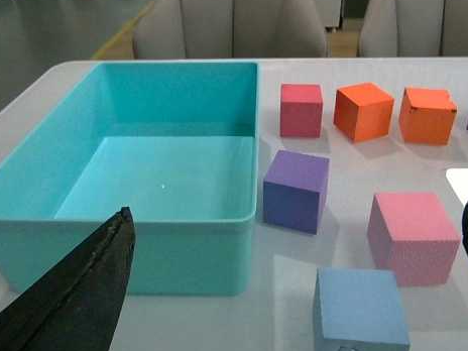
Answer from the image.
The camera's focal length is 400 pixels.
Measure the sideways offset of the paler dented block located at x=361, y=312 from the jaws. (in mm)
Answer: For the paler dented block located at x=361, y=312: 70 millimetres to the right.
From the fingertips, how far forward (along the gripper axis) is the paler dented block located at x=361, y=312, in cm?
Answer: Around 10.0 centimetres forward.
